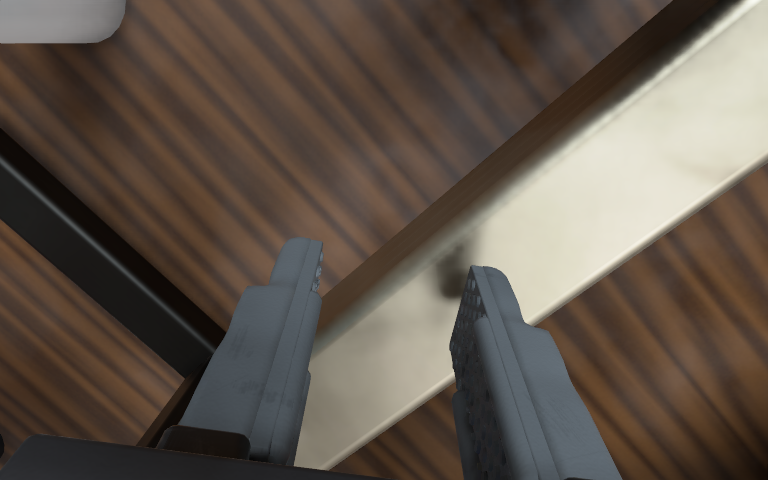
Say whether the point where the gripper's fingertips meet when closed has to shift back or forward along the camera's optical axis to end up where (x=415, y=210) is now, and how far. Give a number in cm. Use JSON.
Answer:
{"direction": "forward", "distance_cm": 11.3}

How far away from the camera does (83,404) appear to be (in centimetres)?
32.9

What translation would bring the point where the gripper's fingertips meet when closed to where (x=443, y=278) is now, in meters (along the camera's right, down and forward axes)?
(0.017, -0.004, 0.010)

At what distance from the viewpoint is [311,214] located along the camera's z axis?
271 mm

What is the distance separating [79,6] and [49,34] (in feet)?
0.054

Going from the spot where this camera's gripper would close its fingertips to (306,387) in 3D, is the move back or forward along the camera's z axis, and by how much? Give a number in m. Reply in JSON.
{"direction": "back", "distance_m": 0.027}

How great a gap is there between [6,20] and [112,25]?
64 millimetres

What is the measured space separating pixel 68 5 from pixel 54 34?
0.014 metres

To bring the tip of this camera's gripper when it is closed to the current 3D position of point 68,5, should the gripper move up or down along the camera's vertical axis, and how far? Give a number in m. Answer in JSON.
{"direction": "up", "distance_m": 0.108}

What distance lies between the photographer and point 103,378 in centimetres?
32.0

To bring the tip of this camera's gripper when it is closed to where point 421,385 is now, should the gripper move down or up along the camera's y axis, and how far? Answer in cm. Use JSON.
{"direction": "down", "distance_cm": 3.3}

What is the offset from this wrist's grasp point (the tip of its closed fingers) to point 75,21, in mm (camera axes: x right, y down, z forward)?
(-127, -105, 63)

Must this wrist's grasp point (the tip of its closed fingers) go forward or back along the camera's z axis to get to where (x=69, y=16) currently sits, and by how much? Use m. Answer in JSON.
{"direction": "forward", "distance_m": 0.058}

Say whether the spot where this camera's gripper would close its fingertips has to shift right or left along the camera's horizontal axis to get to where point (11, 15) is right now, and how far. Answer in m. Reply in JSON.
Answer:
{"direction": "left", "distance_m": 0.130}

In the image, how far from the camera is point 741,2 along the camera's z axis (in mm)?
131

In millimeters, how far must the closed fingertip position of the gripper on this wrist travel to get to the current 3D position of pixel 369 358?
33

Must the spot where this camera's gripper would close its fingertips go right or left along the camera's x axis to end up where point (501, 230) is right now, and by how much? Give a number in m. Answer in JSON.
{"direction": "right", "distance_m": 0.033}

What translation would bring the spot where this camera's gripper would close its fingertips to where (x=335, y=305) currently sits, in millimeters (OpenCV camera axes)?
(-19, 7, 33)

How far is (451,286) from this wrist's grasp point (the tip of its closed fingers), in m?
0.022

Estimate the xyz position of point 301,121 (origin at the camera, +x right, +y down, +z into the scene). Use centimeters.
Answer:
(-4.0, -5.7, 25.5)
